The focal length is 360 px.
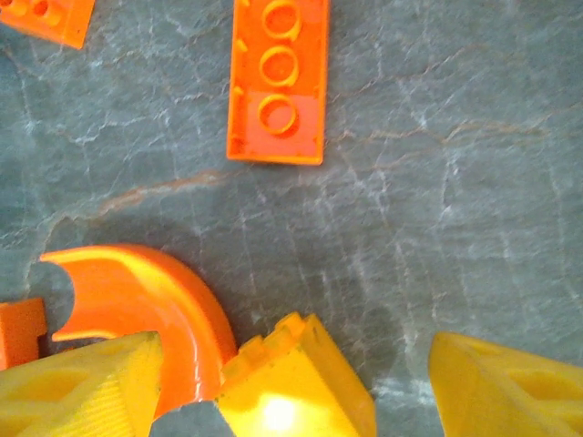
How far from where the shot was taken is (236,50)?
119 millimetres

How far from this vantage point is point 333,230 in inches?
5.01

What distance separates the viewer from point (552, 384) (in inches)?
2.74

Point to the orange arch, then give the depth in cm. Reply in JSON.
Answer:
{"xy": [137, 291], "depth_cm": 13.1}

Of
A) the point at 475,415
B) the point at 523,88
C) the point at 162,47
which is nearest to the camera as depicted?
the point at 475,415

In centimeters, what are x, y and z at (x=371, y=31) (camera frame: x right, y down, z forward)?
(2.7, -6.5, 12.5)

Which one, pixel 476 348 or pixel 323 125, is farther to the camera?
pixel 323 125

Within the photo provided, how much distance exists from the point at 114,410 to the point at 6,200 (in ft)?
0.423

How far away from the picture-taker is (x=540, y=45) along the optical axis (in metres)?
0.115

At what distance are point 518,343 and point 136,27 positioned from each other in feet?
0.599

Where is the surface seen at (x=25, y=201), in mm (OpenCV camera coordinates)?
(-115, -6, 151)

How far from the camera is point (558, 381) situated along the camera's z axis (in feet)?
0.225

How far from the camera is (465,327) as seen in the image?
120 mm

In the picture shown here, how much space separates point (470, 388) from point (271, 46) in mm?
113

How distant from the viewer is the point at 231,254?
5.28 inches

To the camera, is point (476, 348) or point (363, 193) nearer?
point (476, 348)

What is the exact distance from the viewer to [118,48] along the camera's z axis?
142mm

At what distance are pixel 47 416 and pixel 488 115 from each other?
137 mm
